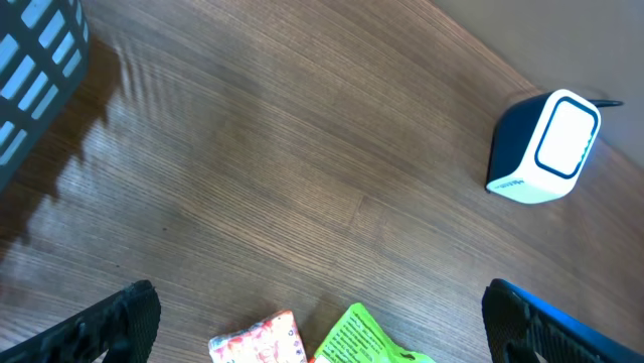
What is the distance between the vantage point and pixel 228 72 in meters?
0.327

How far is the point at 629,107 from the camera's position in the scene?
0.462 m

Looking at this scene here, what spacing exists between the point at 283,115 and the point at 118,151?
15.5 centimetres

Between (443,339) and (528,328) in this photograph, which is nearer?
(528,328)

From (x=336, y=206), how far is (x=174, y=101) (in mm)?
189

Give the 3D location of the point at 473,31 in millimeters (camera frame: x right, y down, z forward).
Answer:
(210, -211, 455)

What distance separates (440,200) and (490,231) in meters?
0.086

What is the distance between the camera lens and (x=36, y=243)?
254 mm

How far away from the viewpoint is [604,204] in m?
0.505

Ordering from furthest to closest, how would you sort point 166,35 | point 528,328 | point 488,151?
1. point 488,151
2. point 166,35
3. point 528,328

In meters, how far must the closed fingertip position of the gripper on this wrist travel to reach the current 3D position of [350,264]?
0.256

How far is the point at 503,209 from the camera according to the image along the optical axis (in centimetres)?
42.9

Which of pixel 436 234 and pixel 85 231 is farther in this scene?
pixel 436 234

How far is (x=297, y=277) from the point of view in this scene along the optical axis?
0.322 m

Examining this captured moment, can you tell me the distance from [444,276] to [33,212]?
1.319ft

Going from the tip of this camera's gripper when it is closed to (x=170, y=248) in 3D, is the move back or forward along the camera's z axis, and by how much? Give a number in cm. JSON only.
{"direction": "forward", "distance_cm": 19.1}

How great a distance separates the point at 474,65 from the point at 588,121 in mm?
153

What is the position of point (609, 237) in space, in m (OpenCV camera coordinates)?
(0.440, 0.085, 0.498)

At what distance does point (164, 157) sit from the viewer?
29.5 centimetres

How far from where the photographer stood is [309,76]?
358 millimetres

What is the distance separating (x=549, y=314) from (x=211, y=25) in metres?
0.357

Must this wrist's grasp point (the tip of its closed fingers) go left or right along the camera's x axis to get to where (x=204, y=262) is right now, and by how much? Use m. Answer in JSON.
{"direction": "left", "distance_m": 0.107}

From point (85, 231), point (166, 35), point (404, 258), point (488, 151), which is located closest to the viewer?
point (85, 231)

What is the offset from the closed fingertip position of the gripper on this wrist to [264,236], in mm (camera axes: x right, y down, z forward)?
(-57, 19, 221)

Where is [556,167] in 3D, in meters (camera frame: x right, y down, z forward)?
(0.272, -0.017, 0.378)

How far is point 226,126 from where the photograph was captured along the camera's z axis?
0.319 m

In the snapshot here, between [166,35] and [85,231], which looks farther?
[166,35]
